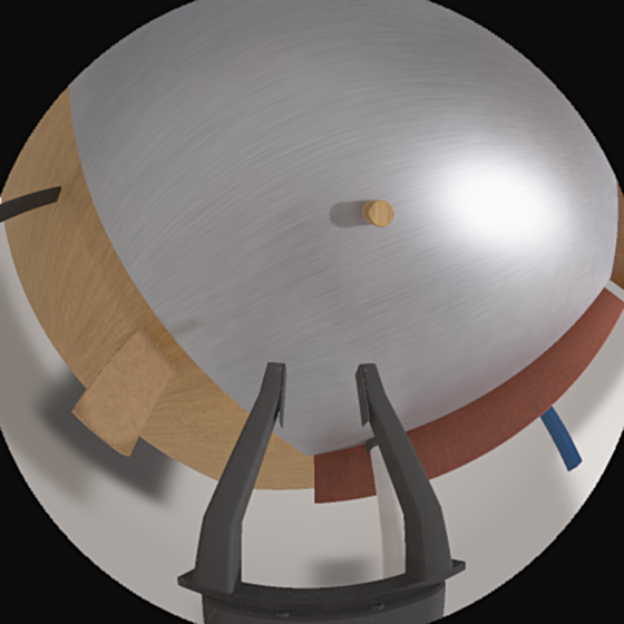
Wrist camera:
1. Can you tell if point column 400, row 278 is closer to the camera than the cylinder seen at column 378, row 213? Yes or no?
no
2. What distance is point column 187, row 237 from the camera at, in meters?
0.175 meters or so.
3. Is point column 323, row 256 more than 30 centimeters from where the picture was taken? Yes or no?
no
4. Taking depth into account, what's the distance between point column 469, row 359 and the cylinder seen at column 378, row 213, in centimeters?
Looks like 28.8 centimeters.
